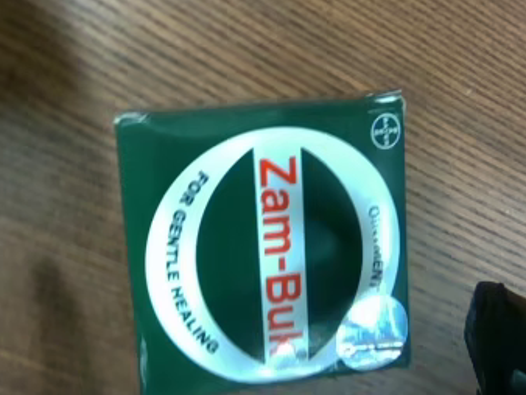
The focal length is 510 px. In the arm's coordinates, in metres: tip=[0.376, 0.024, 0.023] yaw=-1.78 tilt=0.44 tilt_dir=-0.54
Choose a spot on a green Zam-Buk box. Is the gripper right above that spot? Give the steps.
Green Zam-Buk box: at (263, 184)
Where the gripper would land: (216, 290)
Gap right in the image ≈ 0.010 m
Gap up in the image ≈ 0.022 m
Image right, in the arm's axes = (cos(yaw), sin(yaw)) = (cos(-1.78), sin(-1.78)) = (-0.208, -0.978)
Image up, in the arm's axes = (-sin(yaw), cos(yaw)) = (0.978, -0.208)
Move = gap right × image right + gap up × image up = 0.010 × (-0.208, -0.978) + 0.022 × (0.978, -0.208) = (0.019, -0.014) m
Target = tip + move = (0.376, 0.024) + (0.019, -0.014) = (0.395, 0.010) m
Distance to move = √(0.019² + (-0.014)²) = 0.024 m
Lined up (within 0.02 m)? 0.024 ≥ 0.02, so no
